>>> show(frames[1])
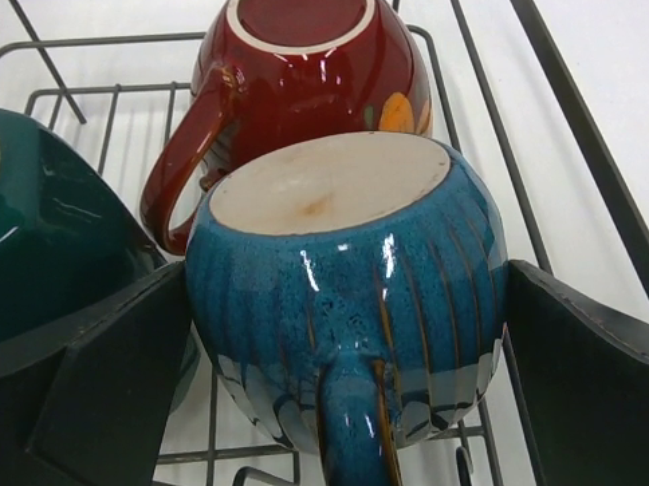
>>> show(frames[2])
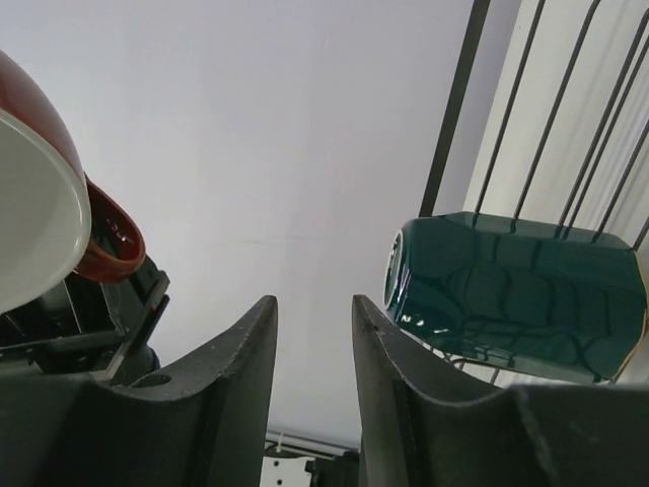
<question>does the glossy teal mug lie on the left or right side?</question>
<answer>right</answer>
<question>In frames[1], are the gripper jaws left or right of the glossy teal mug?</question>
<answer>right</answer>
